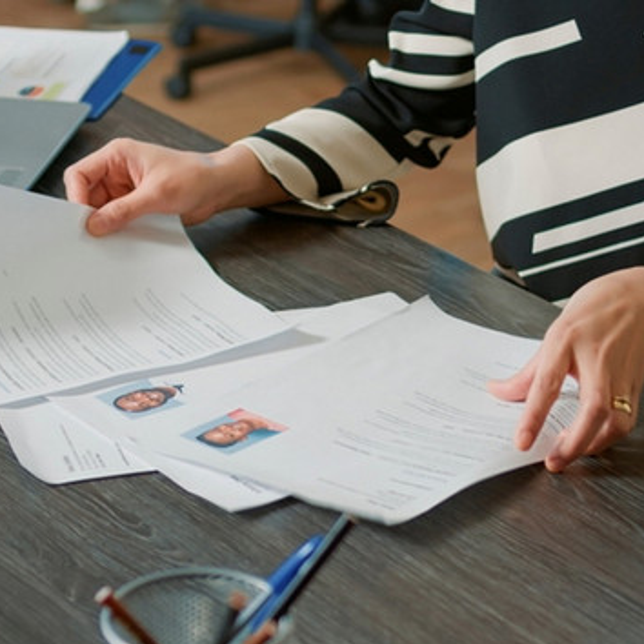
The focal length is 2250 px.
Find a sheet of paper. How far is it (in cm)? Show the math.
Pixel: (370, 419)
Endpoints: (144, 452), (570, 390)
Size in pixels = √((570 - 144)² + (452 - 390)²) = 430 px
Physical size ≈ 24.3 cm
Distance = focal length · physical size / size in pixels = 2250 · 24.3 / 430 = 127.2 cm
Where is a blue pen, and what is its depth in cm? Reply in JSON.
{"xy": [241, 626], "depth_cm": 101.6}
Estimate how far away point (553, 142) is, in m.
1.56
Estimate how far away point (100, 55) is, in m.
1.79
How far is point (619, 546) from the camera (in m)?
1.19
